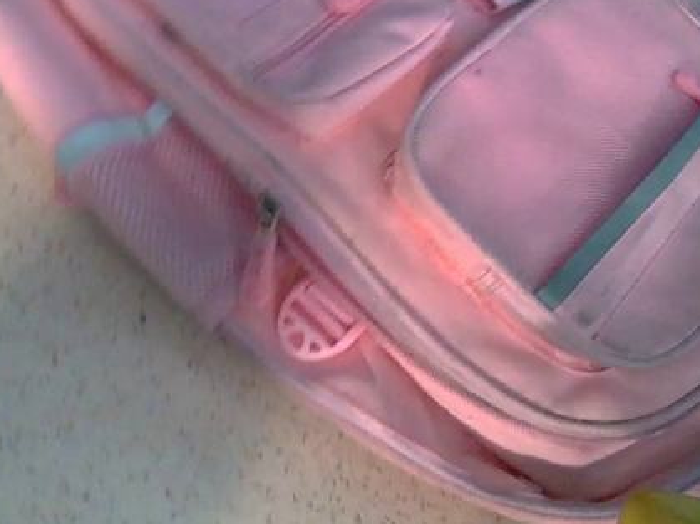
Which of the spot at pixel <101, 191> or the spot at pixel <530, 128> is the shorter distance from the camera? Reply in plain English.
The spot at pixel <101, 191> is nearer the lens.
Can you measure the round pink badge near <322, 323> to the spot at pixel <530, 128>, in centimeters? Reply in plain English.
I'd say 12.2 centimeters.
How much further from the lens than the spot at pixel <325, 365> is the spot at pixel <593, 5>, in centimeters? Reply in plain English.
My estimate is 7.1 centimeters.
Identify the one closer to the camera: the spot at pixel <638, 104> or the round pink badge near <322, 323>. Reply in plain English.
It looks like the round pink badge near <322, 323> is nearer.
